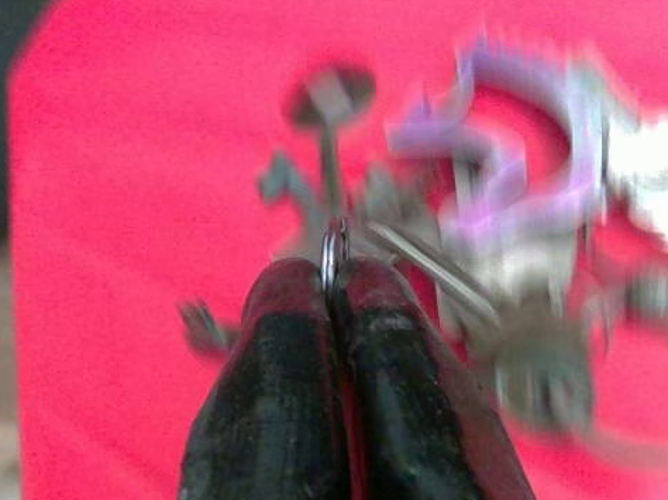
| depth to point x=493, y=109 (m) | 0.158 |
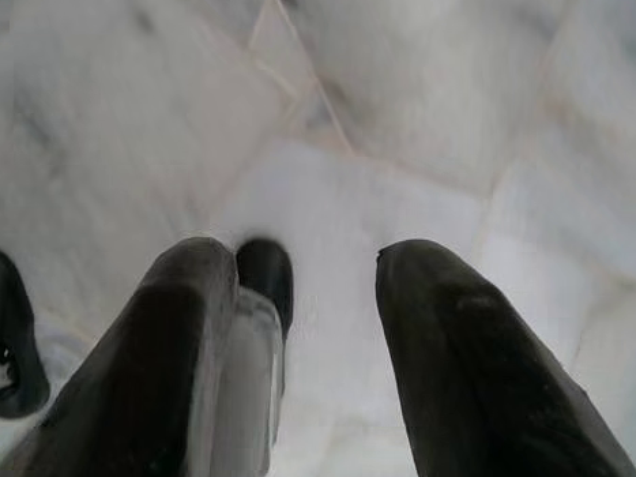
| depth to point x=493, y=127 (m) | 0.642 |
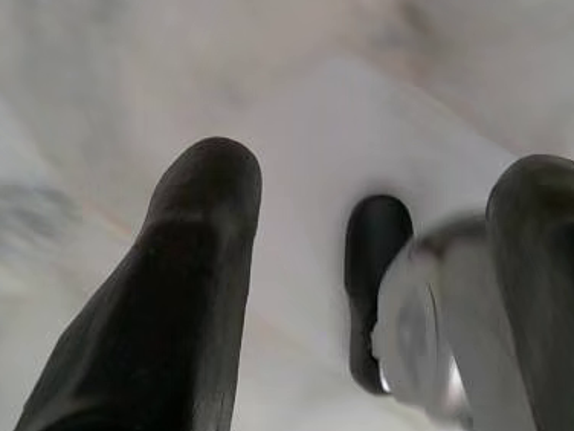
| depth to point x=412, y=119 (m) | 0.627 |
